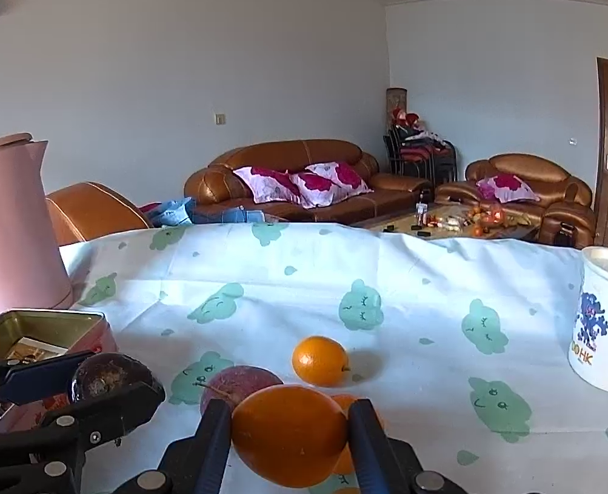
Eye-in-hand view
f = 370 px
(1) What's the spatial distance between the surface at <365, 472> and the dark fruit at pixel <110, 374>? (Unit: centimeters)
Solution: 12.1
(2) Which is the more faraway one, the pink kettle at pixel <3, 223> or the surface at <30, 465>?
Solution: pink kettle at pixel <3, 223>
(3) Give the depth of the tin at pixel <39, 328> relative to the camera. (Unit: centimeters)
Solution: 29.2
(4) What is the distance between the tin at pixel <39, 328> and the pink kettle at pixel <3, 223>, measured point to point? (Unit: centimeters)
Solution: 13.6
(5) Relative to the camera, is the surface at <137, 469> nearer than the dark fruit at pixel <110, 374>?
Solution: Nope.
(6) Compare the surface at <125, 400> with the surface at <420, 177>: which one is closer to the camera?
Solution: surface at <125, 400>
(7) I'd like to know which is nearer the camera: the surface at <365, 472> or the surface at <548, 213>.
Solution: surface at <365, 472>
